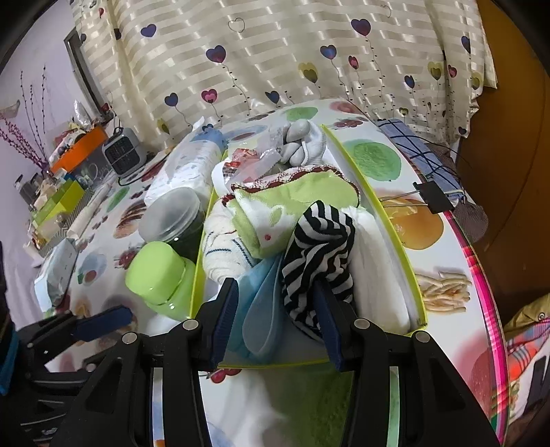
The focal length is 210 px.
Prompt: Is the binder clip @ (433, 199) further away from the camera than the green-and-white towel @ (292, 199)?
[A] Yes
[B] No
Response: [A]

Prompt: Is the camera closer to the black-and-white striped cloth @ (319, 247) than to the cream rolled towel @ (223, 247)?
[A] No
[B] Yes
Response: [B]

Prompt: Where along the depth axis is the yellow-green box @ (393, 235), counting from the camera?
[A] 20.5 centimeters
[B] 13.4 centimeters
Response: [B]

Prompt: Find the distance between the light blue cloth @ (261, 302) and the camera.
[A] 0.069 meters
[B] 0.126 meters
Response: [B]

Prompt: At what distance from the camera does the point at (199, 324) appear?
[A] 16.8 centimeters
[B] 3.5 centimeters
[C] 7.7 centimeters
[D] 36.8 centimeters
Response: [C]

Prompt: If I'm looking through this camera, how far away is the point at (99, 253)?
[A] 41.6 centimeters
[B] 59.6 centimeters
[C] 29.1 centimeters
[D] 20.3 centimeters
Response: [C]

